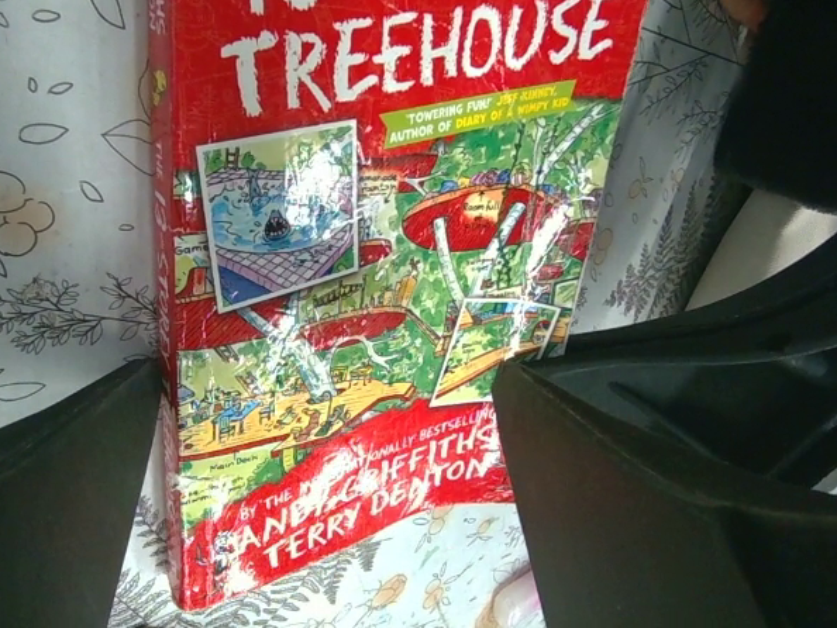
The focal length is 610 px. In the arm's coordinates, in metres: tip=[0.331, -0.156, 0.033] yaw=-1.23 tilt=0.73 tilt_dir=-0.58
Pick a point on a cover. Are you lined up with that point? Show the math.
Cover: pixel (385, 86)
Where the gripper would land if lowered straight down: (307, 356)
Error right in the image ≈ 0.020 m
Error up in the image ≈ 0.066 m
Image right, in the arm's axes = (cos(yaw), sin(yaw)) = (cos(-1.23), sin(-1.23)) = (0.334, -0.942)
Image up, in the arm's axes = (-sin(yaw), cos(yaw)) = (0.942, 0.334)
Move = error right × image right + error up × image up = 0.020 × (0.334, -0.942) + 0.066 × (0.942, 0.334) = (0.069, 0.003) m
New position = tip + move = (0.331, -0.156) + (0.069, 0.003) = (0.400, -0.153) m
Distance to move = √(0.069² + 0.003²) = 0.069 m
Lined up (within 0.02 m)? 0.069 ≥ 0.02, so no
